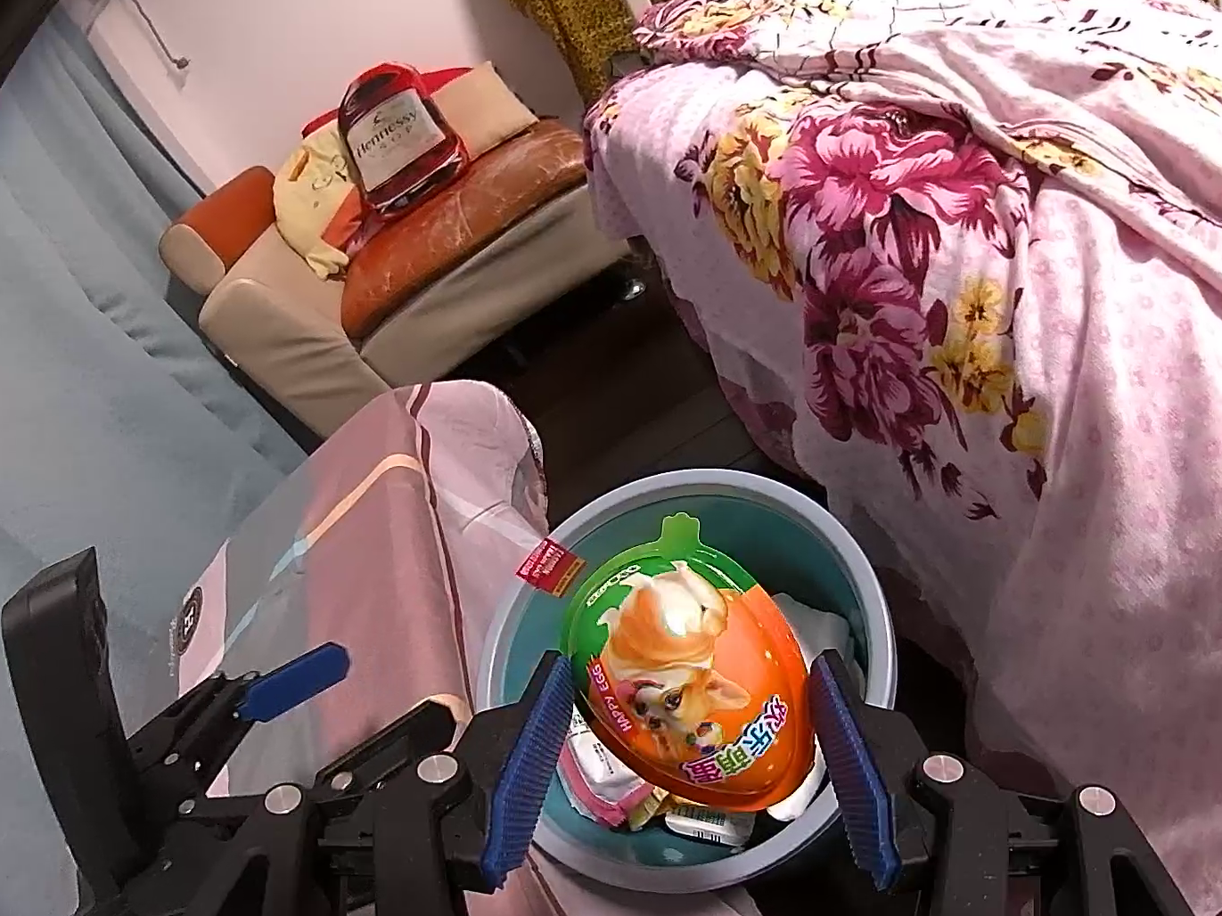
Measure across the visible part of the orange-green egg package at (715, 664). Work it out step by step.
True span ≈ 4.9 cm
Endpoints: (607, 746), (783, 615)
Apparent span = √((783 - 607)² + (746 - 615)²) = 219 px
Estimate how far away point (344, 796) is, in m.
0.069
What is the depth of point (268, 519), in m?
0.419
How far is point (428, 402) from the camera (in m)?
0.472
